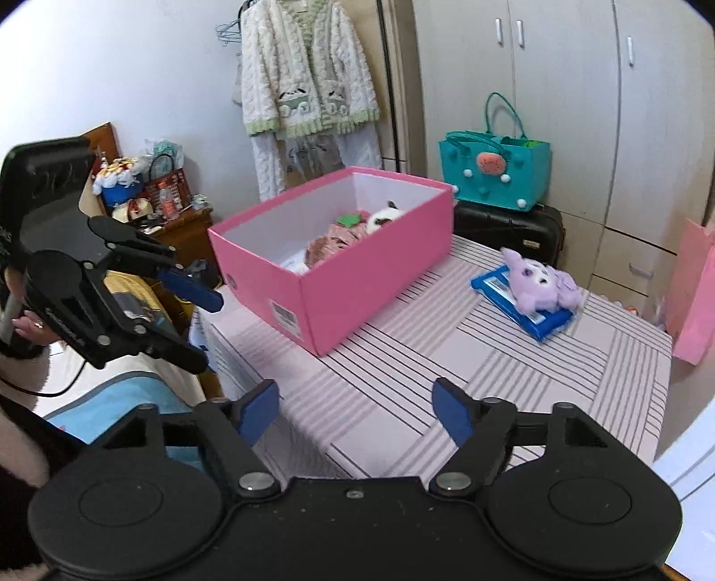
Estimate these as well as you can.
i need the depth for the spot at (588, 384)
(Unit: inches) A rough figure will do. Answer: It's about 11 inches away.
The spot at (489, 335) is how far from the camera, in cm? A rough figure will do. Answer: 36 centimeters or so.
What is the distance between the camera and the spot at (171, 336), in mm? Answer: It's about 182 millimeters away.
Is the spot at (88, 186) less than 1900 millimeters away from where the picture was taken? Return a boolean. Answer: True
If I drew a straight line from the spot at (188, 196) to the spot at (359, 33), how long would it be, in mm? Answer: 1069 millimeters or so.
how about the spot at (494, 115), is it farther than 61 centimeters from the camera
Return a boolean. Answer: True
